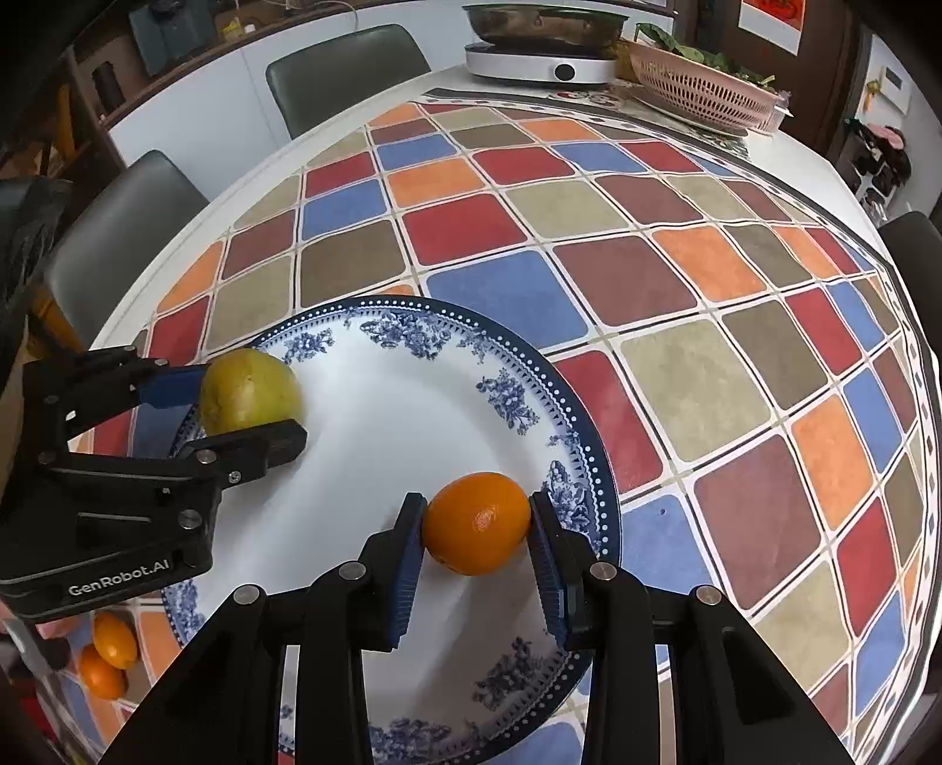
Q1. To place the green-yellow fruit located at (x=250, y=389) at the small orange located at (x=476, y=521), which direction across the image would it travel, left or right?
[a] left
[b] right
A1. [b] right

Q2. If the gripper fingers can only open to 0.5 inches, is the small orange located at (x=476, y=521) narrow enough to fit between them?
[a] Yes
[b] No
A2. [b] No

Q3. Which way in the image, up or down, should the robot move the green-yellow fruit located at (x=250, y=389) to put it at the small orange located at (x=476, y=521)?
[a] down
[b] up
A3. [a] down

